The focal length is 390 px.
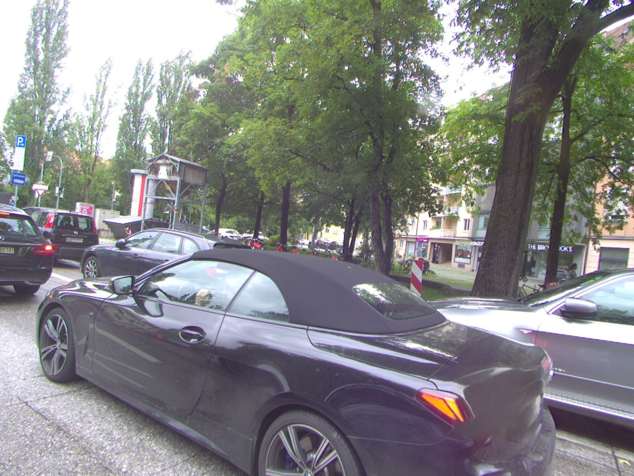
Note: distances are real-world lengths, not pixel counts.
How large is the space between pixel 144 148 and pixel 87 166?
13953mm

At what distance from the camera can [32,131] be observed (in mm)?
49512

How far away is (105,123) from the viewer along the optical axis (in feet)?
196

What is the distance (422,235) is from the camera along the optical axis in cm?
5433

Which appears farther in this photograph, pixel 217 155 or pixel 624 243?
pixel 624 243

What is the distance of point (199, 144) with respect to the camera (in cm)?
1928

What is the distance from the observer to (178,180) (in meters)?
18.7

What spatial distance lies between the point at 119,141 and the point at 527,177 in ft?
211

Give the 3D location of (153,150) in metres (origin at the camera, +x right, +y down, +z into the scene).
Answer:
(-29.23, -14.94, 71.57)

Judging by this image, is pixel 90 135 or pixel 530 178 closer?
pixel 530 178

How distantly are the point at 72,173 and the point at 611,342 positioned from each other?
221 ft

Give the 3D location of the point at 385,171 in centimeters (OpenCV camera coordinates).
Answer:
(266, -243, 1498)

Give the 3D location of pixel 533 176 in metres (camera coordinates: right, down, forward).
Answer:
(5.29, -1.44, 9.38)

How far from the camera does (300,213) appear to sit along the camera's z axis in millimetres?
36556

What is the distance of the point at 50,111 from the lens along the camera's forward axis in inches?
1988

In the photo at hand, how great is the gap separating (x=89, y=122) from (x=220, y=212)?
43837 mm

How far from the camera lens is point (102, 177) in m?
60.0

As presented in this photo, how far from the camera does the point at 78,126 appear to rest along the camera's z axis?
57.6m

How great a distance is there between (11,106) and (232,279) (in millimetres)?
61262

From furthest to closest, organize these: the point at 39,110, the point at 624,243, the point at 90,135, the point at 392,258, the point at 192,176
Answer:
1. the point at 90,135
2. the point at 39,110
3. the point at 624,243
4. the point at 192,176
5. the point at 392,258

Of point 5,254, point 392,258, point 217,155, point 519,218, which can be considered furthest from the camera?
point 217,155

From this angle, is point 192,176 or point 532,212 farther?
point 192,176

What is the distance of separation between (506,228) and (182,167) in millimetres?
14756
